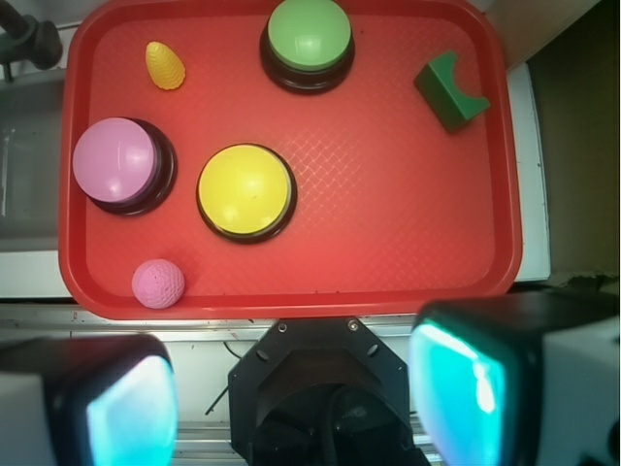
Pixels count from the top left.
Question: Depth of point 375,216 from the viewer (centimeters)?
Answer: About 28.4 cm.

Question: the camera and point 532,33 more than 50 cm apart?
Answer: Nope.

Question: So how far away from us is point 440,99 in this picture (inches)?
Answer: About 10.7 in.

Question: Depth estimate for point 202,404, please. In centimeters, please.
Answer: About 27.4 cm.

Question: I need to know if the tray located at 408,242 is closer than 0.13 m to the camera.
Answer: Nope.

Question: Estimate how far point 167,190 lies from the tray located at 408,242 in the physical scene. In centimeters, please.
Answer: About 21.5 cm.

